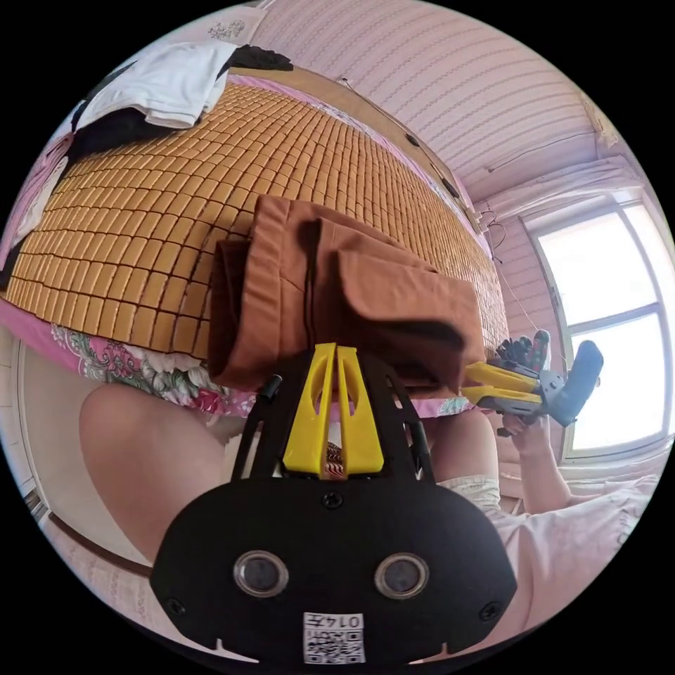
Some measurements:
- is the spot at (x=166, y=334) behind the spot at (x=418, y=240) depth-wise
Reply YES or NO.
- NO
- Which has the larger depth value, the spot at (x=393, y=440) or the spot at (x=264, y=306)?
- The spot at (x=264, y=306)
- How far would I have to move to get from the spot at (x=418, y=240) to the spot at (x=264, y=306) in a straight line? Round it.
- 43 centimetres
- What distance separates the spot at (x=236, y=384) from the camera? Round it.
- 14 centimetres
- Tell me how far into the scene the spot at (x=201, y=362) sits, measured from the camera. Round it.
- 16 centimetres
